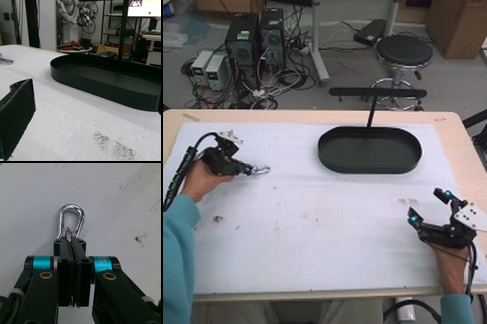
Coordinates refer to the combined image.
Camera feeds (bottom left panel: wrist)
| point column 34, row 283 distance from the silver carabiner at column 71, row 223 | 3.5 in |
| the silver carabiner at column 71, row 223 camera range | 5.7 in |
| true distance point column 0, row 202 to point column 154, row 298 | 6.2 in |
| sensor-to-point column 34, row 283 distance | 2.5 in |
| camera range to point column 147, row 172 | 7.3 in |
